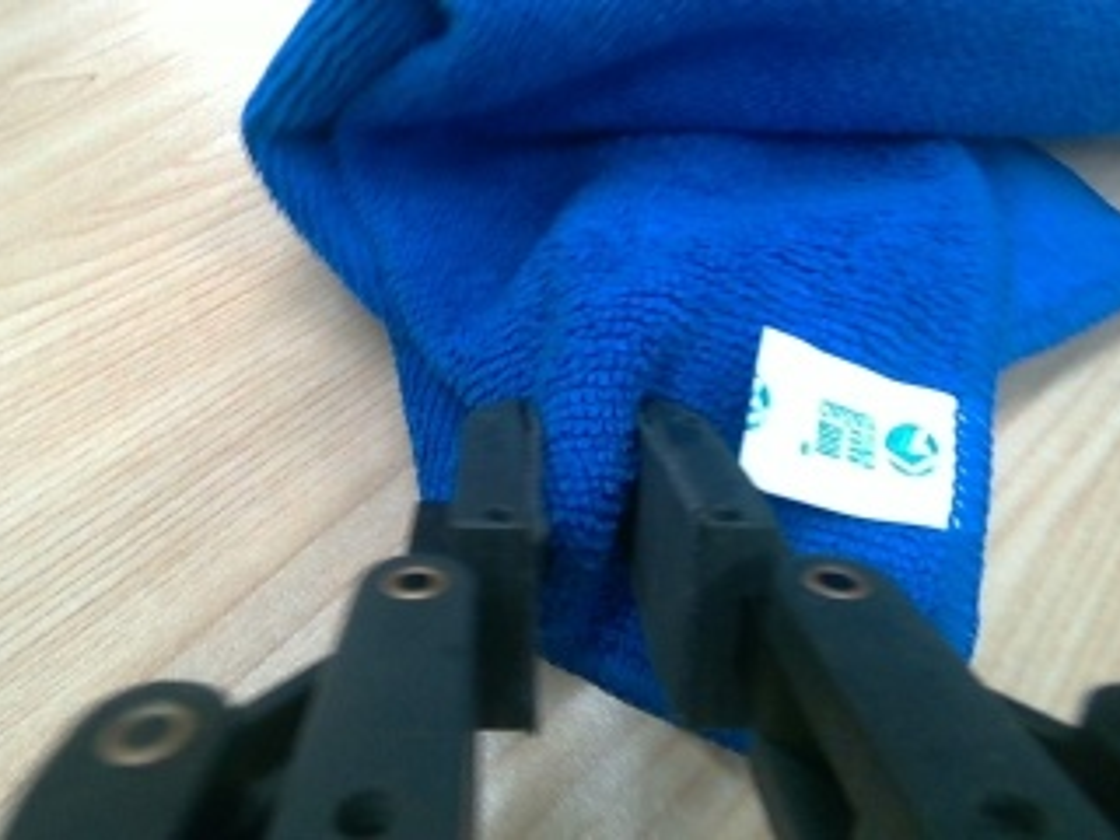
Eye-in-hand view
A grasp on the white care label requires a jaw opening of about 2.5 cm.
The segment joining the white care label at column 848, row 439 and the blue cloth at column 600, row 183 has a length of 5.5 cm.
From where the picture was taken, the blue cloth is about 11.9 cm away.
